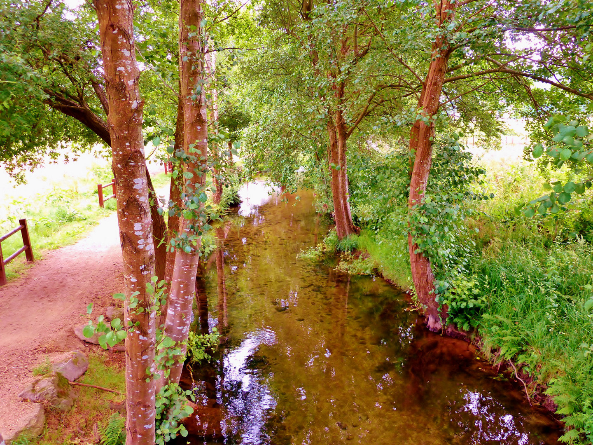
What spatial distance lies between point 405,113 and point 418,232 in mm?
2292

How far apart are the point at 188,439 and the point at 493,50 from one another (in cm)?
774

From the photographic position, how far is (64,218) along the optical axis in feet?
41.9

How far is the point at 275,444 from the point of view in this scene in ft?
14.9

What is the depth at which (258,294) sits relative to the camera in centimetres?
886

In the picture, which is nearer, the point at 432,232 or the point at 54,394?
the point at 54,394

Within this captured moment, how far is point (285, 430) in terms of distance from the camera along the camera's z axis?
477 centimetres

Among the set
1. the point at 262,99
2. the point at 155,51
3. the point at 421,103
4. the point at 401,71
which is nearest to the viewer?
the point at 155,51

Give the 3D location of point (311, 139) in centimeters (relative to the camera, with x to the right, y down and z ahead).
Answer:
(49, -274, 1096)

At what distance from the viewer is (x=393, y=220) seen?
7328mm

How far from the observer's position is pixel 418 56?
698 centimetres

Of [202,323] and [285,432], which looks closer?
[285,432]

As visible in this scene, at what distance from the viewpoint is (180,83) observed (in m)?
3.95

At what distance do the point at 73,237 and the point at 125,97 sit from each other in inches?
428

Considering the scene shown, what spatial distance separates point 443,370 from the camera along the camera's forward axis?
19.3 feet

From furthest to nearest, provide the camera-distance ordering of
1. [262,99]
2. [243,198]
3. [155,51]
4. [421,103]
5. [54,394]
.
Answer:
[243,198], [262,99], [421,103], [155,51], [54,394]

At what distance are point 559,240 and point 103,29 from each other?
8.59 m

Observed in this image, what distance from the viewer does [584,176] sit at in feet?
25.4

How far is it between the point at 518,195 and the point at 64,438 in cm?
1081

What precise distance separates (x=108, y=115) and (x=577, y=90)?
270 inches

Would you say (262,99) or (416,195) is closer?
(416,195)

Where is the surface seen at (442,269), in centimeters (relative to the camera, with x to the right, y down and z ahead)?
(303, 98, 691)

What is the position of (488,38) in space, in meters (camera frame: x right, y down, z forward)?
(3.09, -2.95, 5.38)
